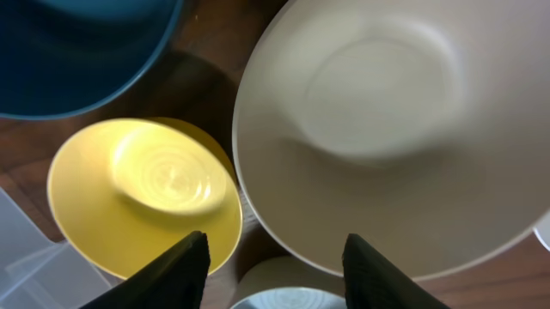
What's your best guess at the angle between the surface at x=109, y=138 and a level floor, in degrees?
75 deg
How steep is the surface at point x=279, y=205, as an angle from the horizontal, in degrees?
72 deg
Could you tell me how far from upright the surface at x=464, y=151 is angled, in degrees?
11 deg
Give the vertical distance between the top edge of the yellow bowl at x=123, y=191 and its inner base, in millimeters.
43 mm
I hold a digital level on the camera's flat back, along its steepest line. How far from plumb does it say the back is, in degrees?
68 deg
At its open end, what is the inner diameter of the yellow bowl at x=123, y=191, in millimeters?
114 mm
